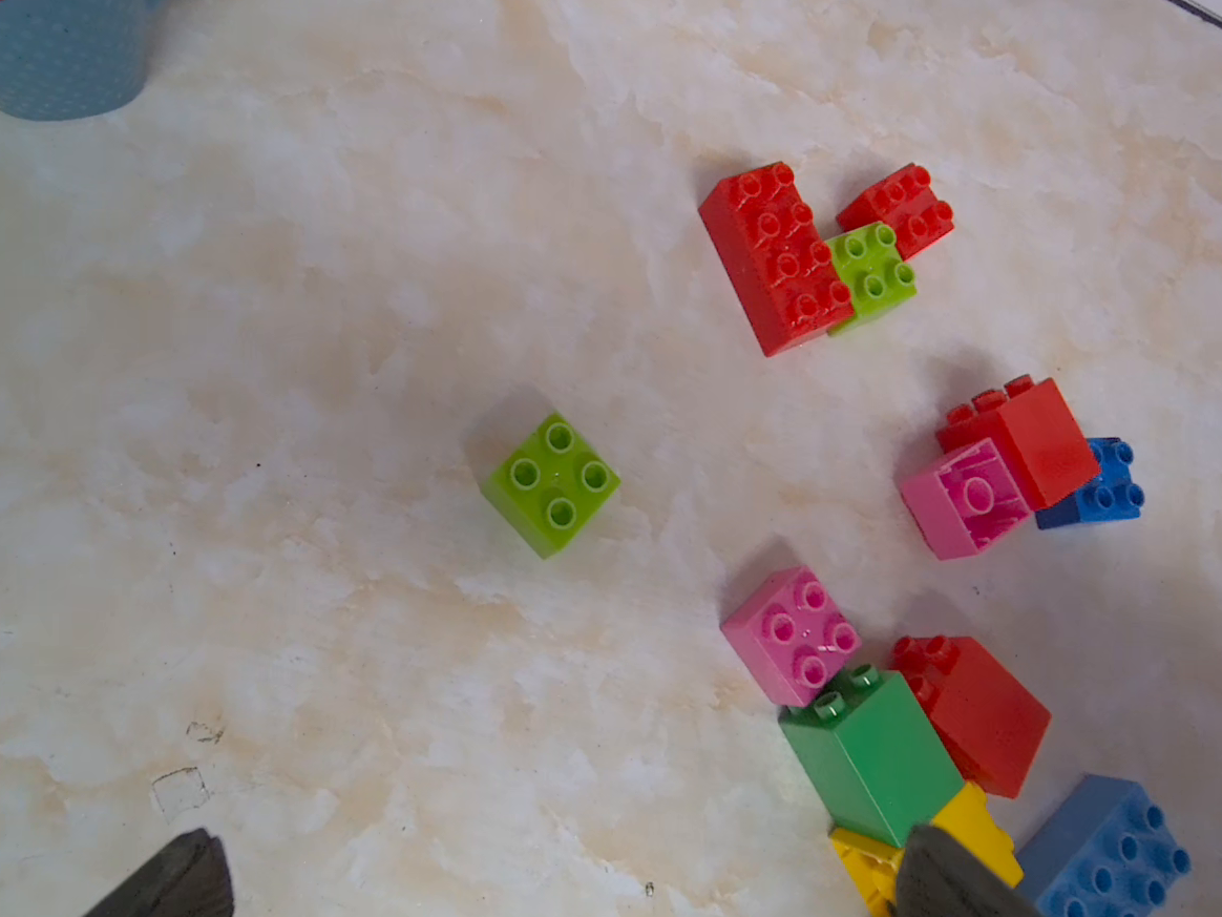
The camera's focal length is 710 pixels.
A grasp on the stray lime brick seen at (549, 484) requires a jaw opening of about 34 mm.
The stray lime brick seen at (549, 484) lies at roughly 223 mm from the camera.
